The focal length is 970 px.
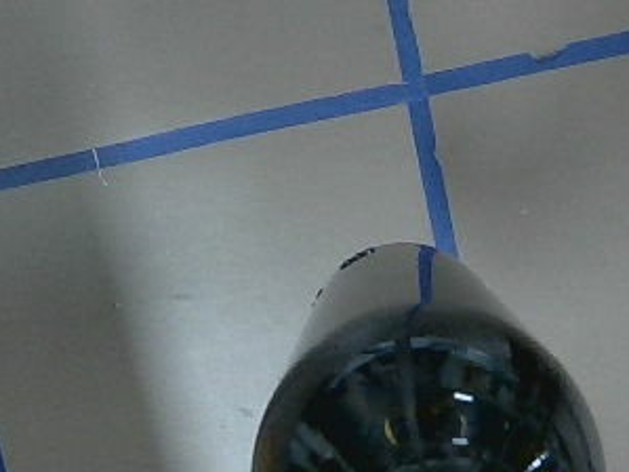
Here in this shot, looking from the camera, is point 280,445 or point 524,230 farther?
point 524,230

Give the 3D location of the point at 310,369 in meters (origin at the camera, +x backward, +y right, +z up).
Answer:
(-0.197, -0.001, -0.027)

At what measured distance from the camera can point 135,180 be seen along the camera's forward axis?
471mm

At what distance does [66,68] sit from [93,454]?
18.8 centimetres

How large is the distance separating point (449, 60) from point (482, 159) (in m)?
0.048

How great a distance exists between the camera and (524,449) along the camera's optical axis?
0.585 feet

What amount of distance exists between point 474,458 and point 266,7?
322mm

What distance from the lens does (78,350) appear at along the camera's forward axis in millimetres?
484

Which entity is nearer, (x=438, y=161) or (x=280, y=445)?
(x=280, y=445)

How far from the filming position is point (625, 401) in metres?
0.452

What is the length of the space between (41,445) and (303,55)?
0.762ft

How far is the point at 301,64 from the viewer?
0.455m

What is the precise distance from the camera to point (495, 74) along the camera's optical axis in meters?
0.444

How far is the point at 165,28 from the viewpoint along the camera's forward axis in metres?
0.461

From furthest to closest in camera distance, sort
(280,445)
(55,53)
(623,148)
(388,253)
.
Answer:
1. (55,53)
2. (623,148)
3. (388,253)
4. (280,445)

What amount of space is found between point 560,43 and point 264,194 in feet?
0.505

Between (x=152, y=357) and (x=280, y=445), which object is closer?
(x=280, y=445)

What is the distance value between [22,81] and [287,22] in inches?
5.10

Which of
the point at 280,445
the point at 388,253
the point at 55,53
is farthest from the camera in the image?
the point at 55,53

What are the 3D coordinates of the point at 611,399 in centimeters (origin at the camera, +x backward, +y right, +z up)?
(-45.3, 14.1, -7.8)

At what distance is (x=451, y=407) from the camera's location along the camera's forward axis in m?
0.179

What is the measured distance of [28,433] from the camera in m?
0.492

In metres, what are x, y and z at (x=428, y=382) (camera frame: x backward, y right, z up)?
(-0.183, 0.022, -0.028)
